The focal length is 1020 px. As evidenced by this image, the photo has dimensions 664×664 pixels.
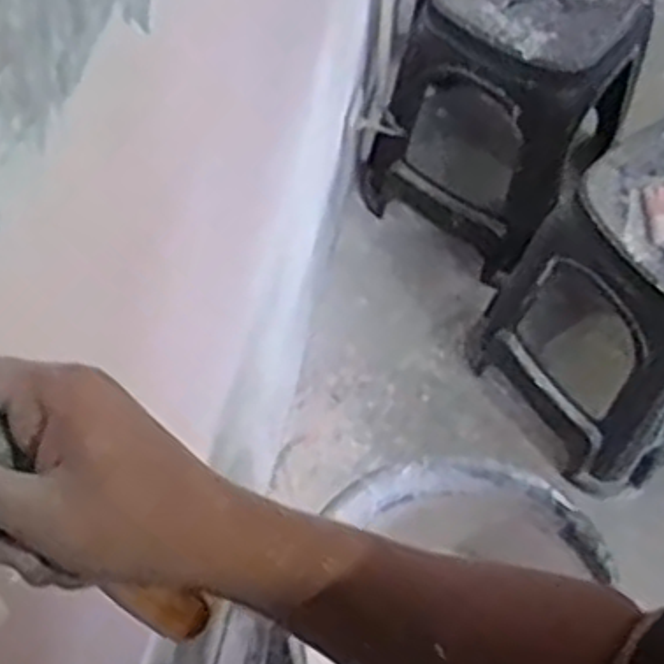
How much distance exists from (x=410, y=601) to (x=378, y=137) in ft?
4.605

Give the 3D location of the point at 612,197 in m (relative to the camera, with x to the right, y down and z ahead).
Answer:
(0.359, -0.170, 1.357)

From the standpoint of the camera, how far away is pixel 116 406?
1.225ft

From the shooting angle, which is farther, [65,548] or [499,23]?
[499,23]

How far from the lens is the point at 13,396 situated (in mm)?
363

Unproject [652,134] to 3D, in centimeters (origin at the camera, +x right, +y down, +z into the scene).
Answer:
(42.4, -25.9, 141.4)

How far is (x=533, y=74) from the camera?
1.542 metres

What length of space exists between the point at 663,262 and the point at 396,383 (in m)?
0.552

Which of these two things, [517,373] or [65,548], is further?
[517,373]

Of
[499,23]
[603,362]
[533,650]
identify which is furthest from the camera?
[603,362]

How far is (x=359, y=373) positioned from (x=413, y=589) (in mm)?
1319

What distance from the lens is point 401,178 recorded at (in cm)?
176.8

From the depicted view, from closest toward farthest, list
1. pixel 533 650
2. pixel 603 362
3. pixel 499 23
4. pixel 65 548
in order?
pixel 65 548 < pixel 533 650 < pixel 499 23 < pixel 603 362

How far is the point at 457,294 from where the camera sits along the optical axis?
73.26 inches

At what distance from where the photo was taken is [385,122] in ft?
5.701

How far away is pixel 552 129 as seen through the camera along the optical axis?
164.1 centimetres

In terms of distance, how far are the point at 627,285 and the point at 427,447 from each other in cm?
47.8

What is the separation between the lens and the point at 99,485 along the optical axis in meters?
0.355

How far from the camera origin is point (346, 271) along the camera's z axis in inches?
70.73

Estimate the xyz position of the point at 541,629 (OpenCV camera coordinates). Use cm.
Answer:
(9.5, 13.4, 45.7)

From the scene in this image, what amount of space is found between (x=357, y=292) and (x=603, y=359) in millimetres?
426

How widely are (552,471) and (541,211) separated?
439mm

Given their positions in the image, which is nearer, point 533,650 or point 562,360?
point 533,650
